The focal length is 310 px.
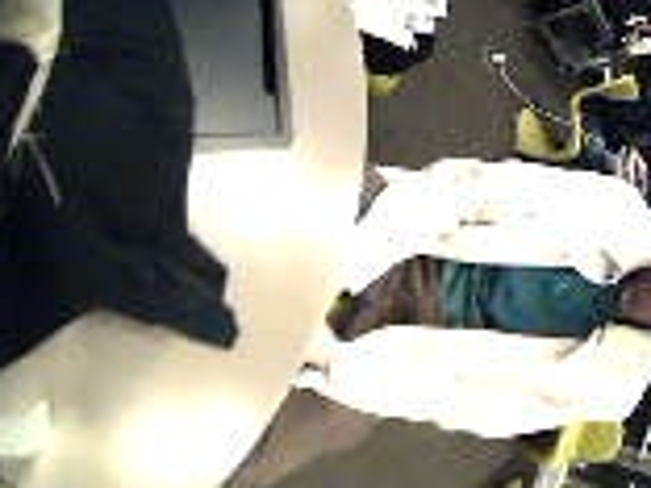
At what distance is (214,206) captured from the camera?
0.869 ft

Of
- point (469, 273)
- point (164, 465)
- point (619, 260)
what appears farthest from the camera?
point (469, 273)

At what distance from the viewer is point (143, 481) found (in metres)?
0.220

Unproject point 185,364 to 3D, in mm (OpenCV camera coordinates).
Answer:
(-122, 99, 250)

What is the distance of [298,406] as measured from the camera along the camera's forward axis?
49.3 cm

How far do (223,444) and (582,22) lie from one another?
364.9 centimetres

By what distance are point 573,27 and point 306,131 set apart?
3.376 m

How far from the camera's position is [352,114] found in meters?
0.330

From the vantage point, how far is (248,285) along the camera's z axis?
0.913 feet

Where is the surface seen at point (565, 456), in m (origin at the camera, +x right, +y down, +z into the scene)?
(1.821, 1.681, 1.647)

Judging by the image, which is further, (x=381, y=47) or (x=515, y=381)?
(x=381, y=47)

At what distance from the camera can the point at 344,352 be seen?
0.531 meters

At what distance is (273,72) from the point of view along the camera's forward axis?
282 millimetres

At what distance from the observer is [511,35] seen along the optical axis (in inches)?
70.94

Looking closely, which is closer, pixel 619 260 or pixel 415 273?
pixel 619 260

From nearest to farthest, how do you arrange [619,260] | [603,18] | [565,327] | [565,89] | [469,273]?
[619,260] < [565,327] < [469,273] < [603,18] < [565,89]

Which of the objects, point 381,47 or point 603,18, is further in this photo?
point 603,18

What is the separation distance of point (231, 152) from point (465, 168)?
0.423m

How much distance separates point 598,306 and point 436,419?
0.362 m

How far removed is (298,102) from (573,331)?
0.524 m

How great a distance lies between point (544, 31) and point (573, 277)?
268.4 centimetres

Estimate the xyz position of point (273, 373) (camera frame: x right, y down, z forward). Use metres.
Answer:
(-0.053, 0.122, 0.287)

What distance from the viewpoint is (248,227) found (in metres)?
0.279
